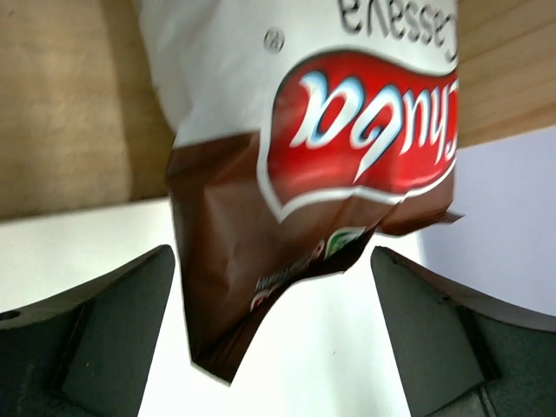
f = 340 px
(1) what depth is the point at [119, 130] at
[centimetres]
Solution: Approximately 13 centimetres
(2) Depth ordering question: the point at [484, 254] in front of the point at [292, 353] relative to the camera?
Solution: No
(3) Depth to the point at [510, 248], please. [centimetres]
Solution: Approximately 55 centimetres
